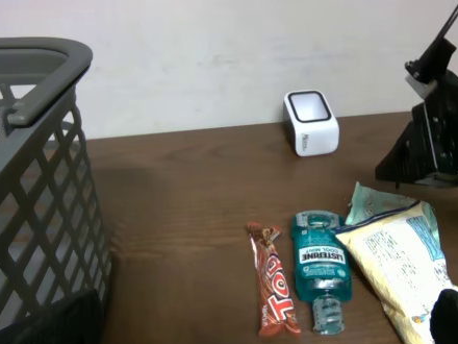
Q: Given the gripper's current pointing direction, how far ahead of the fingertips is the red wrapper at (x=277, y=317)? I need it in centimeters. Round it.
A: Close to 20 centimeters.
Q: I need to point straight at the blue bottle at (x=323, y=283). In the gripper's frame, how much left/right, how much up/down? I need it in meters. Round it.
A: The sideways and vertical offset from the gripper's axis to the blue bottle at (x=323, y=283) is 0.07 meters to the right and 0.20 meters down.
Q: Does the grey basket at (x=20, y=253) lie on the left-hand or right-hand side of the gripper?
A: Easy: left.
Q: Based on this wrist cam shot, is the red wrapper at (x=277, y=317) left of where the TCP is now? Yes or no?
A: No.
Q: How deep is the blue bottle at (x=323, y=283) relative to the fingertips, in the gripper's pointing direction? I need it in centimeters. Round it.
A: Roughly 23 centimeters.
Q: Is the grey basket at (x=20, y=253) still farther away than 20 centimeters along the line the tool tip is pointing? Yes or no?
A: No.
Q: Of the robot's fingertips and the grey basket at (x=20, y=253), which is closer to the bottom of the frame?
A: The robot's fingertips are closer to the bottom edge than the grey basket at (x=20, y=253).
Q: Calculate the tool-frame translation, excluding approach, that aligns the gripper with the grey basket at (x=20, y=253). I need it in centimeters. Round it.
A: Move the gripper 15 centimeters to the left and 6 centimeters down.
